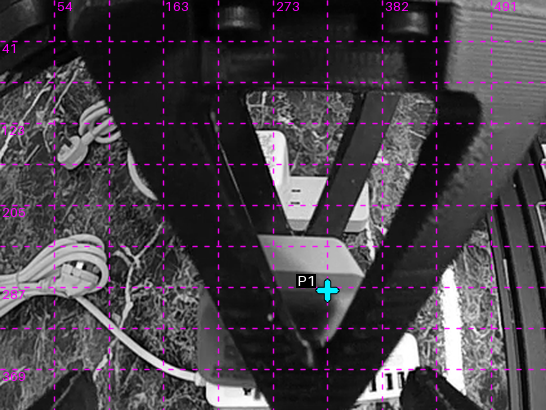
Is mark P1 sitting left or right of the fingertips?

right

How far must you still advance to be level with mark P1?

approx. 0.4 inches

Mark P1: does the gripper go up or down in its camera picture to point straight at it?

up

